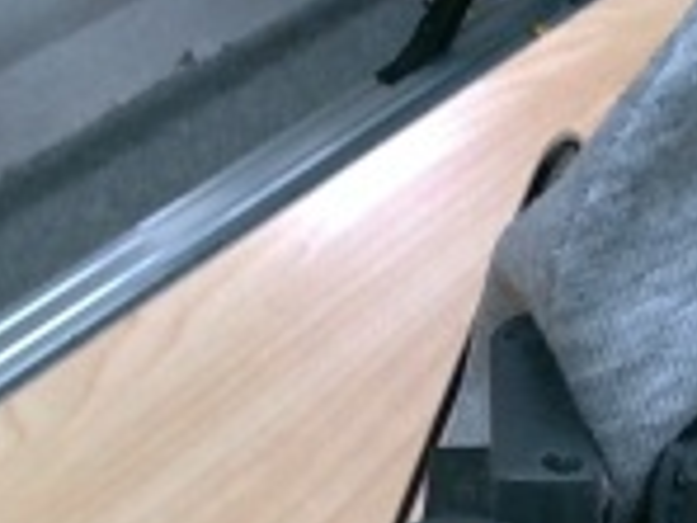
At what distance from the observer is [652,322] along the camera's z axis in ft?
0.292

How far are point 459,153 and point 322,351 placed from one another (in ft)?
0.396

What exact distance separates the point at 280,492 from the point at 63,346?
2.859 ft

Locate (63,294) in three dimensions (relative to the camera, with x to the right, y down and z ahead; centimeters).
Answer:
(-31.9, 4.0, 122.1)

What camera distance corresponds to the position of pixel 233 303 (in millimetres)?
411

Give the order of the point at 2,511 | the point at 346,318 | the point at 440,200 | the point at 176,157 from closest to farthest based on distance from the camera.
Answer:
the point at 2,511 → the point at 346,318 → the point at 440,200 → the point at 176,157

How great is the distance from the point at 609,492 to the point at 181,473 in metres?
0.293

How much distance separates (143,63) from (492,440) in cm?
148.2

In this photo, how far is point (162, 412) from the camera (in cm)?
38.0

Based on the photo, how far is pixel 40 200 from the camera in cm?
134.2

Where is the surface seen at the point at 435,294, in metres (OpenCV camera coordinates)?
(0.035, 0.013, 0.402)

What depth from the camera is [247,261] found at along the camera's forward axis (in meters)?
0.427

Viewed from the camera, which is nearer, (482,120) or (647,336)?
(647,336)

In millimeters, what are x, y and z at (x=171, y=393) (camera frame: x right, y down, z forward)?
(-63, 49, 385)

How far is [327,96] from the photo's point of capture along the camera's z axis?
142.9 centimetres

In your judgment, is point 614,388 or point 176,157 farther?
point 176,157

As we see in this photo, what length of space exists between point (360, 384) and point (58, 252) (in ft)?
3.178

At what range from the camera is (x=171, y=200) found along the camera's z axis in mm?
1318

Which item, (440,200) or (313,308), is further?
(440,200)

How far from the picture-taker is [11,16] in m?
1.620

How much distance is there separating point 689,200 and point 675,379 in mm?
16

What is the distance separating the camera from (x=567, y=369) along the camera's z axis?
90 mm

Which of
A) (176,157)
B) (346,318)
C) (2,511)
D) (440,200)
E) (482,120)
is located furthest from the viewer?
(176,157)
